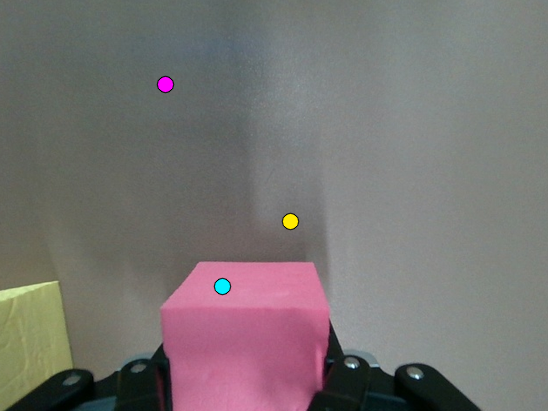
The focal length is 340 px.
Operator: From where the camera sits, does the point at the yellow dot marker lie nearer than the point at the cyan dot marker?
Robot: no
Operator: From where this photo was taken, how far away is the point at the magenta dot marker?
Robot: 7.0 inches
